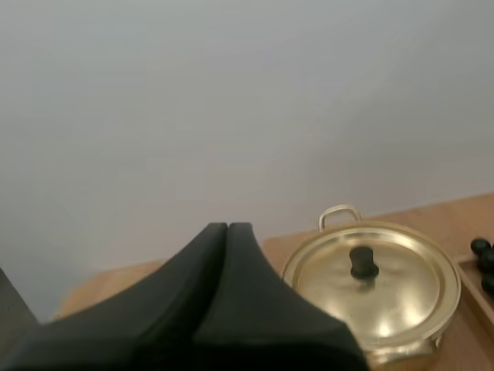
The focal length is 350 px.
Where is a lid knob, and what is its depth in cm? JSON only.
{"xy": [365, 269], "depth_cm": 33.7}
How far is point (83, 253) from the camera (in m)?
0.574
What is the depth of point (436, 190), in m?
0.548
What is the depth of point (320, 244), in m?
0.409
